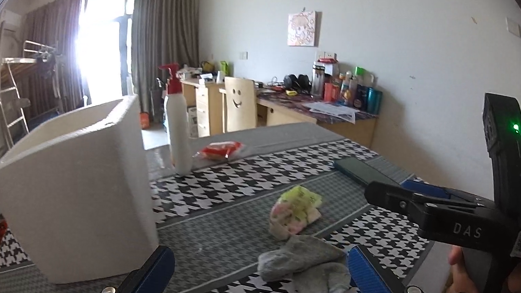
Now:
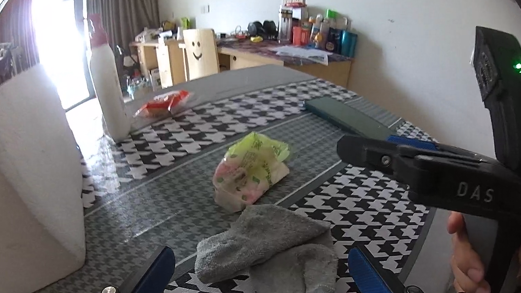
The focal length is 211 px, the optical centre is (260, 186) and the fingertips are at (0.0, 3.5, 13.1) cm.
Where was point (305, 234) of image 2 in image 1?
[330, 255]
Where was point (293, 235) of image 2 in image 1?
[322, 255]
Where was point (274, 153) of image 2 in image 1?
[311, 202]
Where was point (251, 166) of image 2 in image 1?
[295, 209]
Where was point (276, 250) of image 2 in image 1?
[311, 264]
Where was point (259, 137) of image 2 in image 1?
[302, 189]
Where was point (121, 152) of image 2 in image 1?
[186, 185]
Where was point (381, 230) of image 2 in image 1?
[383, 259]
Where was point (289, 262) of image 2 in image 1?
[318, 273]
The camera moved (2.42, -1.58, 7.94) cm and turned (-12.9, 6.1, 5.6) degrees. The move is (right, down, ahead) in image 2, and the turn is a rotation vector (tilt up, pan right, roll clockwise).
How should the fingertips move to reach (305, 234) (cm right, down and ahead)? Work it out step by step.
Match in image 1: (330, 255)
Lens distortion: too large to triangulate
Depth by eye ≈ 14.6 cm
Right of the camera ≈ 3.2 cm
Down from the camera ≈ 3.5 cm
From the fingertips = (right, down, depth) - fingertips = (3.2, 3.5, 14.6) - (0.0, 3.5, 13.1) = (3.2, 0.0, 1.5) cm
If I closed now, would that point be between the fingertips? maybe
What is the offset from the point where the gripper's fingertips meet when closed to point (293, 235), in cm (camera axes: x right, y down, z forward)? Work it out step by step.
Match in image 1: (322, 255)
Lens distortion: too large to triangulate
Depth by eye ≈ 14.4 cm
Right of the camera ≈ 2.3 cm
Down from the camera ≈ 3.5 cm
From the fingertips = (right, down, depth) - fingertips = (2.3, 3.5, 14.4) - (0.0, 3.5, 13.1) = (2.3, 0.0, 1.3) cm
If I closed now, would that point be between the fingertips? maybe
